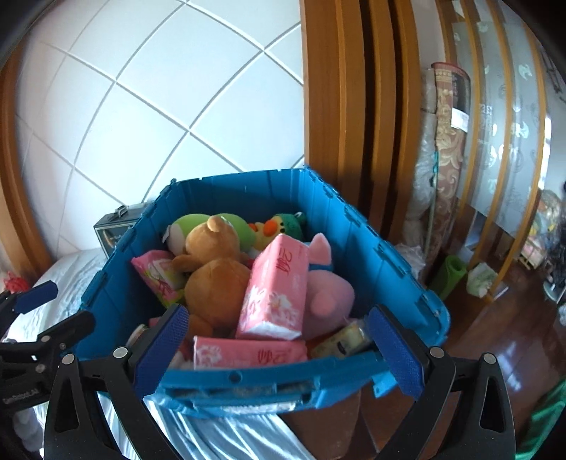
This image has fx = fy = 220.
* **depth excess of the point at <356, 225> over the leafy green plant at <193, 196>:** Not in frame.
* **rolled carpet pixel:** <449, 142>
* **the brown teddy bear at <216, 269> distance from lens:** 280mm.
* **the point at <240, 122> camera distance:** 705mm.
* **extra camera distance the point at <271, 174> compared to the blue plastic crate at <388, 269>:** 364mm.
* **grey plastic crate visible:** NO.
